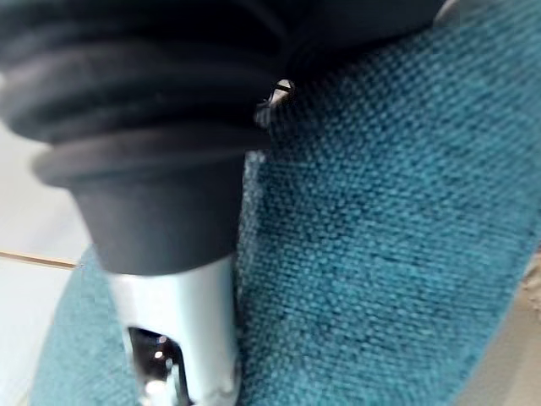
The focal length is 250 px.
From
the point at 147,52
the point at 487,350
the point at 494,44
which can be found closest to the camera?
the point at 147,52

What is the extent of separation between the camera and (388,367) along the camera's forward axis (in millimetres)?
71

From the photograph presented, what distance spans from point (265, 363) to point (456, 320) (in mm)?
57

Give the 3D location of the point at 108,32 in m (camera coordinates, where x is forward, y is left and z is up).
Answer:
(0.046, 0.028, 0.032)

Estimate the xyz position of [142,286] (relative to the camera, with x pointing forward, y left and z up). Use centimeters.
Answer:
(6.1, 2.9, -1.8)

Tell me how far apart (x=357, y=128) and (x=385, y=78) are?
0.054ft

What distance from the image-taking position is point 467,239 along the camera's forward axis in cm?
7.5

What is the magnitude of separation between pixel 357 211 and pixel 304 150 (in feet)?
0.076

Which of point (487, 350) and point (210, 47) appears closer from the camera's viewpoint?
point (210, 47)

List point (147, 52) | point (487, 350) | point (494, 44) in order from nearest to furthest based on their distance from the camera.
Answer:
point (147, 52), point (494, 44), point (487, 350)

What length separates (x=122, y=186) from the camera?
0.052m

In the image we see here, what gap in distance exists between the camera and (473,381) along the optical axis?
0.097 m

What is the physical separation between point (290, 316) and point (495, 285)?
0.205ft

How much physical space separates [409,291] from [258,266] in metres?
0.044

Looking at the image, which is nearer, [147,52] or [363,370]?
[147,52]

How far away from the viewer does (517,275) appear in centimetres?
7.5

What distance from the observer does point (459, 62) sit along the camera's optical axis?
2.79 inches

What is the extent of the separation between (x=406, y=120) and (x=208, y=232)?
6.4 cm

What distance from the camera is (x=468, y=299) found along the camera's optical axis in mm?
74

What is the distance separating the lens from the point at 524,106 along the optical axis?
70 millimetres

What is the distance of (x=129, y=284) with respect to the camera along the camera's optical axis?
0.061 metres

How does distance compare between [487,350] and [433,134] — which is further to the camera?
[487,350]

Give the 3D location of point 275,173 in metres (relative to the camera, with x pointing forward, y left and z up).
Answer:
(0.075, -0.003, 0.011)
